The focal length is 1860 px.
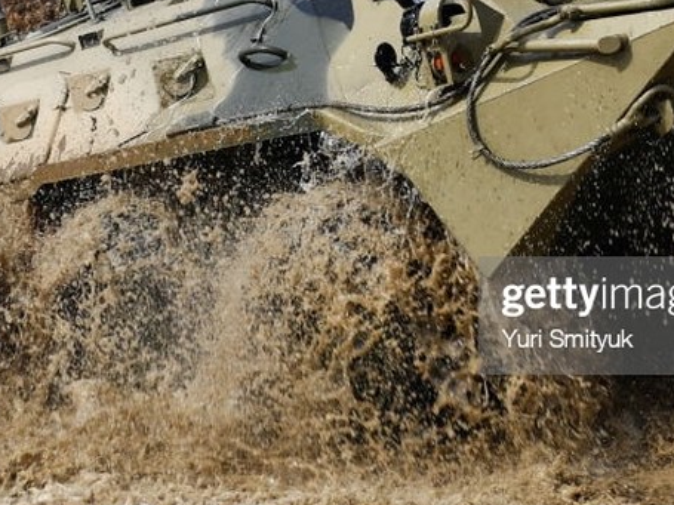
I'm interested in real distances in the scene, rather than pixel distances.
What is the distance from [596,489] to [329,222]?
1.33 m

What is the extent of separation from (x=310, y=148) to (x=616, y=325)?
130 cm

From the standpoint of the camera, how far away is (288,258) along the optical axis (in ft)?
22.4

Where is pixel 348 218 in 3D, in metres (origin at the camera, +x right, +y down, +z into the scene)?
(0.04, -0.12, 6.66)

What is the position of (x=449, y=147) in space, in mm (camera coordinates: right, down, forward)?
(380, -355, 6281)

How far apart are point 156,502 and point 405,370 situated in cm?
99

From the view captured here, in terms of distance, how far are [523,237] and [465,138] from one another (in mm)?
393

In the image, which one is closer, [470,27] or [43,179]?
[470,27]

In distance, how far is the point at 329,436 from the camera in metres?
6.74

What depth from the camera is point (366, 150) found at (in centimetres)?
654

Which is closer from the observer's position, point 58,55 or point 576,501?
point 576,501

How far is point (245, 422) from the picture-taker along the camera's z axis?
6942 millimetres

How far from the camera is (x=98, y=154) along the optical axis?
7445 mm

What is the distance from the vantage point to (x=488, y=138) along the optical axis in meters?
6.18

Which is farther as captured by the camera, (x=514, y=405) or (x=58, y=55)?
(x=58, y=55)

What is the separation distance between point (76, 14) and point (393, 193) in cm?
290

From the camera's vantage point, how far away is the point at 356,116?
6640mm

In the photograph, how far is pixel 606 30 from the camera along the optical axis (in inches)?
236

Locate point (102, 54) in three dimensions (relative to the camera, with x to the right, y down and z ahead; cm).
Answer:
(-100, -84, 789)

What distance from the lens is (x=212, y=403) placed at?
23.2 ft

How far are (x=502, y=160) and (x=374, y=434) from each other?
1181mm
